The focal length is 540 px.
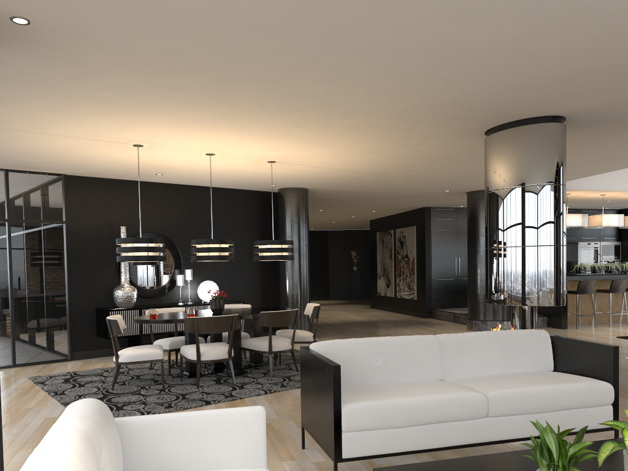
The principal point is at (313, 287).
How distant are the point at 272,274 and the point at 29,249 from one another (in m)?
4.11

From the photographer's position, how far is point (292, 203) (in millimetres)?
9619

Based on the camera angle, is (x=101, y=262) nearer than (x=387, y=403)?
No

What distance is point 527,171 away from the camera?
531 cm

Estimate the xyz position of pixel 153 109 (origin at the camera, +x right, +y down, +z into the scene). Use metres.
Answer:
(-1.42, -1.57, 4.78)

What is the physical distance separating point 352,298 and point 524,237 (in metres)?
15.6

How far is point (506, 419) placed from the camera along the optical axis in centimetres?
346

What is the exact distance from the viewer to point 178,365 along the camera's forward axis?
24.0 ft

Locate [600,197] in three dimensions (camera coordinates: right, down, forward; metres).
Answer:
(6.36, -1.99, 12.03)

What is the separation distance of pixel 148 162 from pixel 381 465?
5237 millimetres

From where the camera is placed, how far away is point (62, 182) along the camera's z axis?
7887 mm

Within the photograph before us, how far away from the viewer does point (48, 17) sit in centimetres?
301

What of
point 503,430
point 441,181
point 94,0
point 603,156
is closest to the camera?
point 94,0

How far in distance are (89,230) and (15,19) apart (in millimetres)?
5429

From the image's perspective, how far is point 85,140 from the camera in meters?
5.85

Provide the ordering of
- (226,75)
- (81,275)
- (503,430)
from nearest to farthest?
(503,430) < (226,75) < (81,275)

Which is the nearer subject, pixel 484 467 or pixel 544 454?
pixel 544 454

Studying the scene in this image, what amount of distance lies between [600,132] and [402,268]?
872 centimetres

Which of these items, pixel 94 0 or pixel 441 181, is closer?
pixel 94 0

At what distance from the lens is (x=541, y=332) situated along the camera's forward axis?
424 centimetres

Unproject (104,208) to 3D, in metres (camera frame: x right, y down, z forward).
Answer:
(-3.20, -1.20, 8.26)

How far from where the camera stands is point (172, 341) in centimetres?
668

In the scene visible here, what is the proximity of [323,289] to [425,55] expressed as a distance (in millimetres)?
17592
